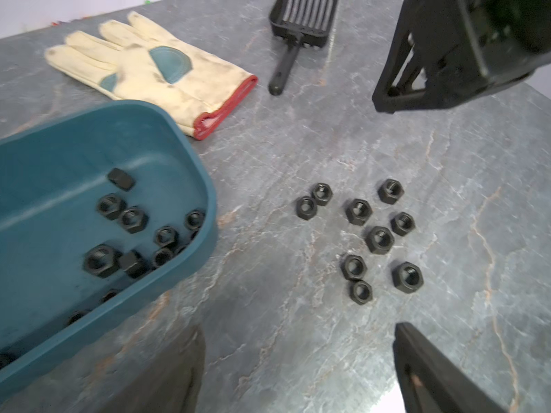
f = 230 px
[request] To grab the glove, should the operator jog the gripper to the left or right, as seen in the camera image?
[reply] left
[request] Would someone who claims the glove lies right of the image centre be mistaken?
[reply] yes
